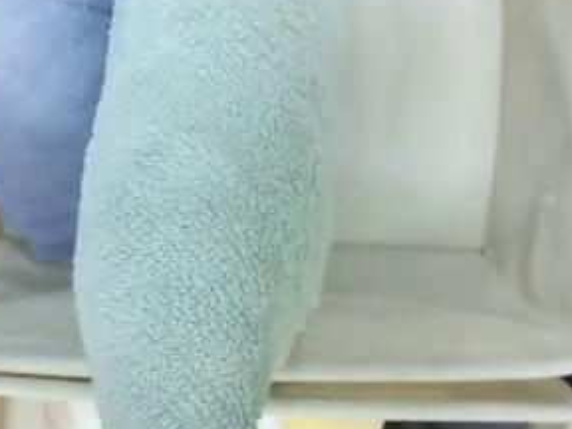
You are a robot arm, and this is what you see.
ok so point (x=161, y=100) and point (x=344, y=100), which one is further away from the camera in this shot
Answer: Point (x=344, y=100) is deeper.
Is point (x=314, y=118) at less than 9 inches from the camera? Yes or no?
Answer: Yes.
what is distance of point (x=420, y=38) to the camera
Answer: 13.8 inches from the camera.
Under 30 inches from the camera, point (x=513, y=290)? Yes or no?
Answer: Yes.
